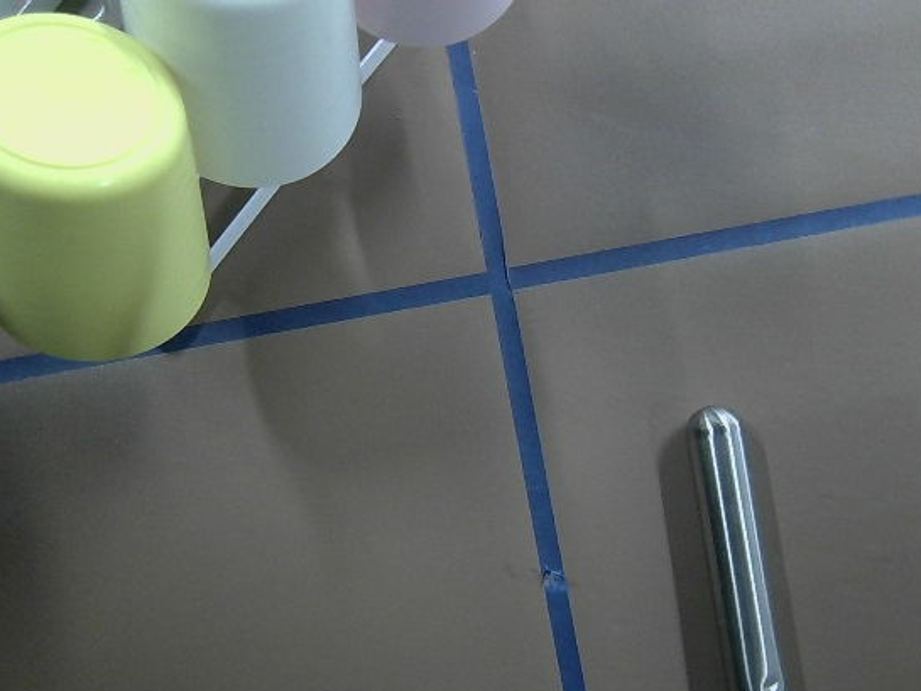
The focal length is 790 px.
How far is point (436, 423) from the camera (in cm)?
34.5
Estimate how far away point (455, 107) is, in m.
0.345
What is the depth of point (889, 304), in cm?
34.7
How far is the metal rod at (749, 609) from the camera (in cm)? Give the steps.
Physical size ≈ 1.9 cm
Edge pixels: (726, 614), (771, 606)
Size in the image = √((771 - 726)² + (614 - 606)²) = 46 px
Depth = focal length × physical size / size in the image = 790 × 1.9 / 46 = 32.6 cm
